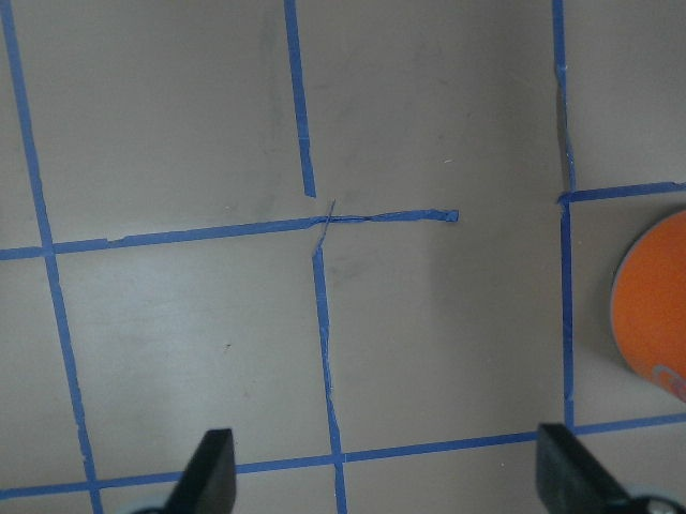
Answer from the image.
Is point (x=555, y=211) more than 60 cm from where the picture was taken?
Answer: Nope
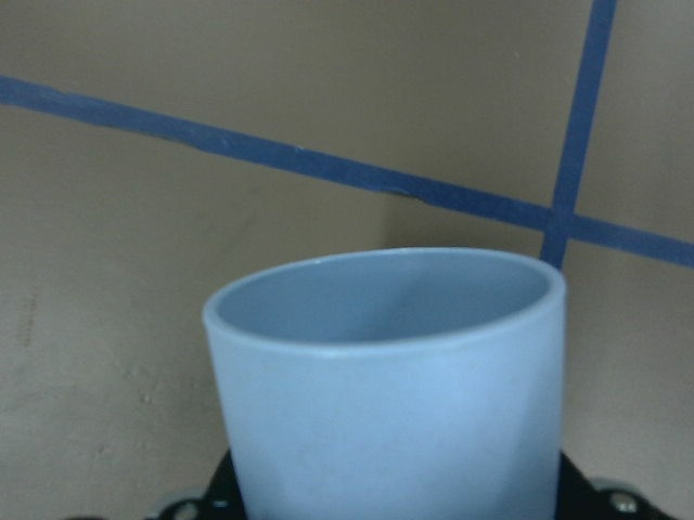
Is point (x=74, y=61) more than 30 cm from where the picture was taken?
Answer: Nope
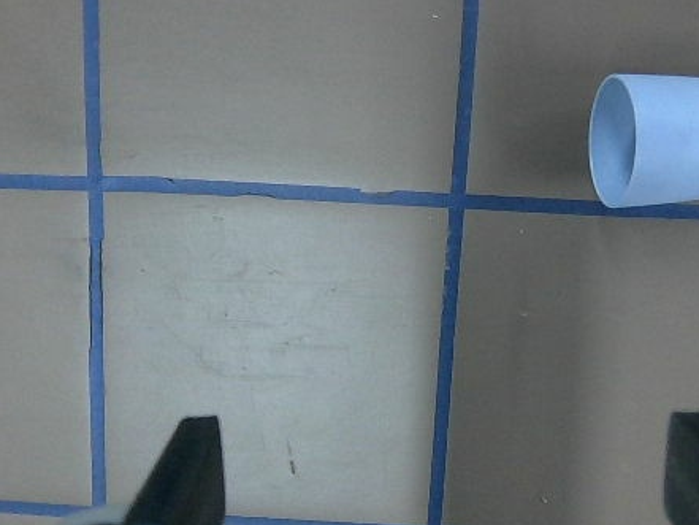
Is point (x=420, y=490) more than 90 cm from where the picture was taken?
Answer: Nope
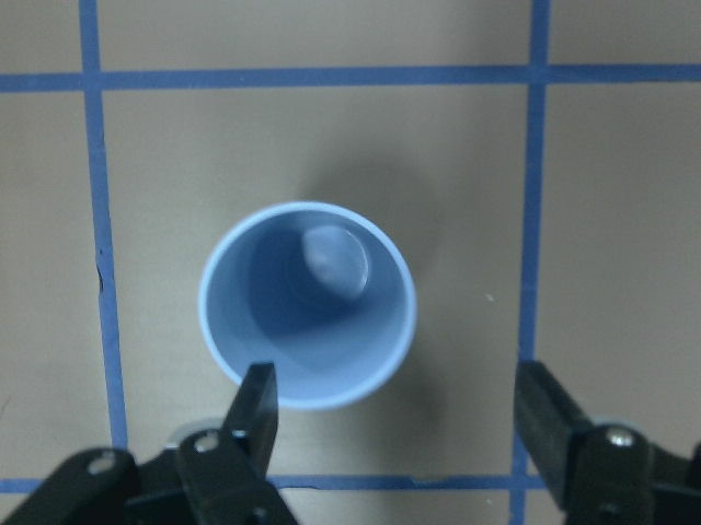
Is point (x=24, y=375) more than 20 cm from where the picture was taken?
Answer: Yep
